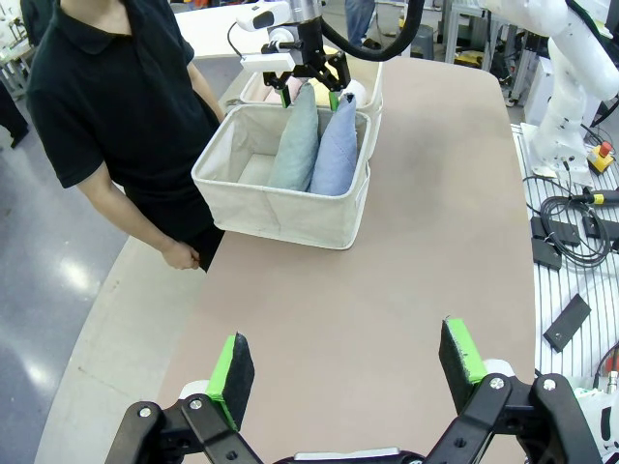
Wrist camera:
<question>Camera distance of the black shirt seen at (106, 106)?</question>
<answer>The z-distance from the camera to the black shirt seen at (106, 106) is 0.550 m.</answer>
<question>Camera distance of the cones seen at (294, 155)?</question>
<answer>The z-distance from the camera to the cones seen at (294, 155) is 0.610 m.</answer>
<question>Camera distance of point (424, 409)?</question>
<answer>The z-distance from the camera to point (424, 409) is 0.460 m.</answer>
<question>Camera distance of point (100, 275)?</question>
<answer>The z-distance from the camera to point (100, 275) is 1.714 m.</answer>
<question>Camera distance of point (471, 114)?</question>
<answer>The z-distance from the camera to point (471, 114) is 0.810 m.</answer>
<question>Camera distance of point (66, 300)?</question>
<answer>The z-distance from the camera to point (66, 300) is 1.645 m.</answer>
